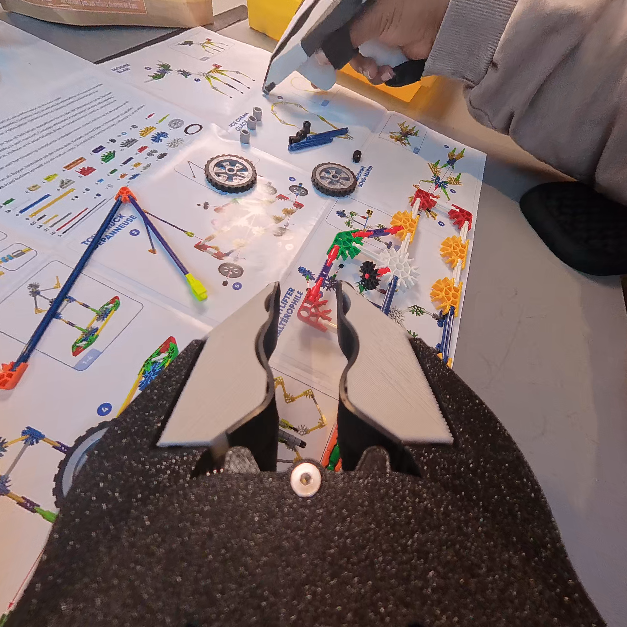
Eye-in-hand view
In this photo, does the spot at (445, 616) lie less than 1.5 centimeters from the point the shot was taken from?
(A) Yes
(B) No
(B)

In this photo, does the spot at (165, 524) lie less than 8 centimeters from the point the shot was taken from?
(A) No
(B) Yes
(B)

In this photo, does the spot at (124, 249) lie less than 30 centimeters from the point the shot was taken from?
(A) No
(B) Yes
(B)

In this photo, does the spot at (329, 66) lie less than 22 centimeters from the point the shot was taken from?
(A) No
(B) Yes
(A)

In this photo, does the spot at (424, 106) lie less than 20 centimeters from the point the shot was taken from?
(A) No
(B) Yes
(A)

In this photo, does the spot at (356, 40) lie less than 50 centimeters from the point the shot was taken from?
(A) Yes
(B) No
(A)

